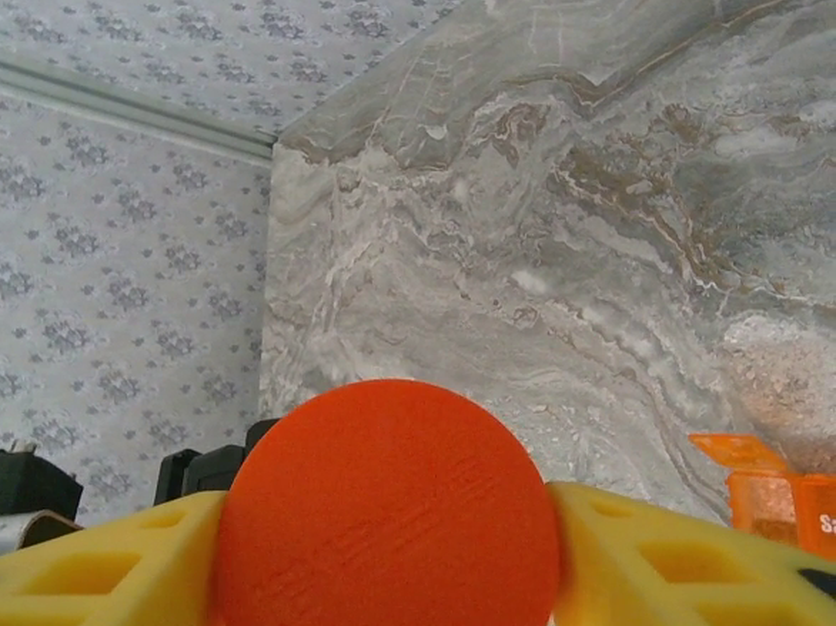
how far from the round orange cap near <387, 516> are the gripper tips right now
1.6 cm
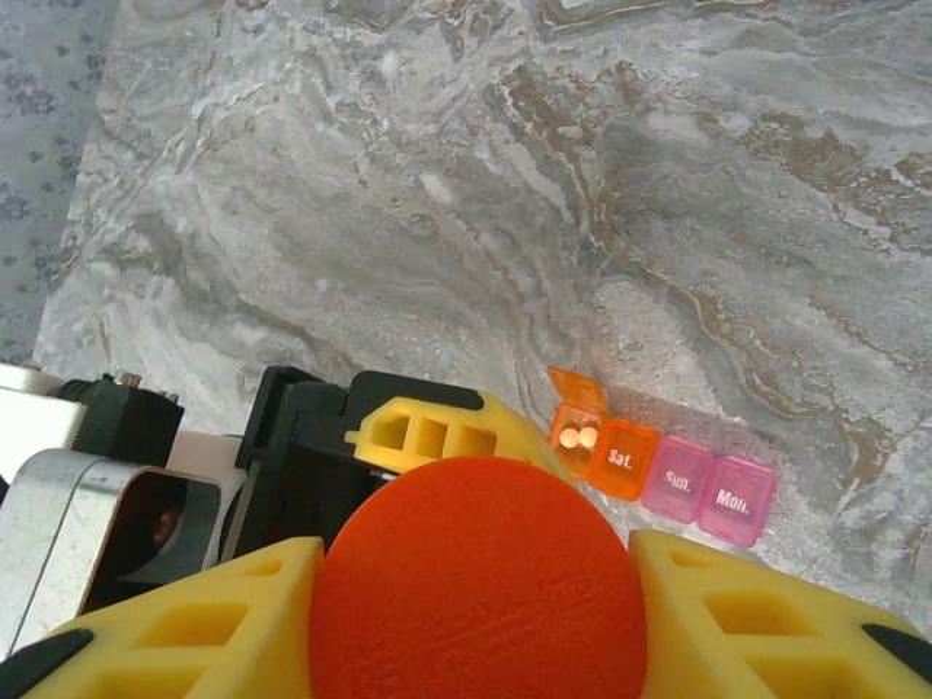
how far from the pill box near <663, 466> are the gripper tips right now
22.2 cm
